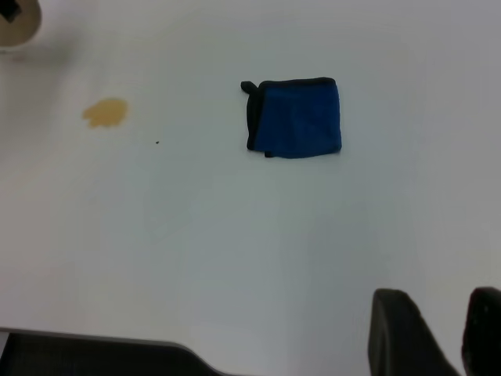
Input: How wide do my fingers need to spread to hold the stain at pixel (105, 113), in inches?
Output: about 2.3 in
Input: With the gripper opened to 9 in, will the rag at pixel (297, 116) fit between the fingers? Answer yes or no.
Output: yes
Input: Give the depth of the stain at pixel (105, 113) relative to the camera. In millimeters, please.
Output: about 616 mm
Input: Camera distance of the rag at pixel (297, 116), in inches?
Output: about 23.2 in
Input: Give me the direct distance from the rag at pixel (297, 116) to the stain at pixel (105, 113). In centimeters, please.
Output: about 24.7 cm
